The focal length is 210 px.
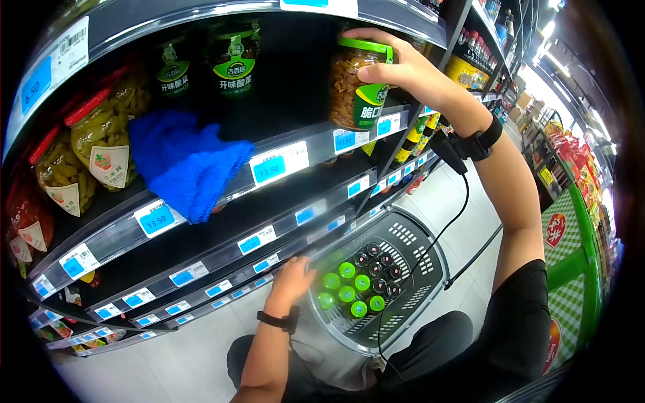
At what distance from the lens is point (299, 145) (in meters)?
0.264

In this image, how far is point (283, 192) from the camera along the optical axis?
45.9 cm

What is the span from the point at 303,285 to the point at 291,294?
3.9 centimetres

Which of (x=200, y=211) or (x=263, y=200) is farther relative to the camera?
(x=263, y=200)

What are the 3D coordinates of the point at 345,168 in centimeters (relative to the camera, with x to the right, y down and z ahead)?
(7.5, -6.0, 53.2)

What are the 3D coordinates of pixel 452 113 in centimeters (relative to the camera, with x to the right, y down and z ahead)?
(16.2, -9.3, 19.4)

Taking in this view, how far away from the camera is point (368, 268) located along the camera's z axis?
79.1 cm

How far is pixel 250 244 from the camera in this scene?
1.269ft

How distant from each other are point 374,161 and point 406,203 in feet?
2.823

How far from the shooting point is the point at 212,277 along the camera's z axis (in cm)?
45.5

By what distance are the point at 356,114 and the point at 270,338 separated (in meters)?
0.406

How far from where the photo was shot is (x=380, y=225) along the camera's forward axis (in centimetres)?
79.1

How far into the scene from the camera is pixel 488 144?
0.186 m

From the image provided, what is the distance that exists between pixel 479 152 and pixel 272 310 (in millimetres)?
441

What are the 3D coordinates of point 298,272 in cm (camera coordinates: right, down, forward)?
(-4.1, 18.2, 43.3)

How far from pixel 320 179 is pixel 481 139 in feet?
1.186

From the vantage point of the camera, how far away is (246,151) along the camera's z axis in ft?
0.663

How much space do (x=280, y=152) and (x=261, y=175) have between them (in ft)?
0.120

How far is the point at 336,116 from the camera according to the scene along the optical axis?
0.808ft
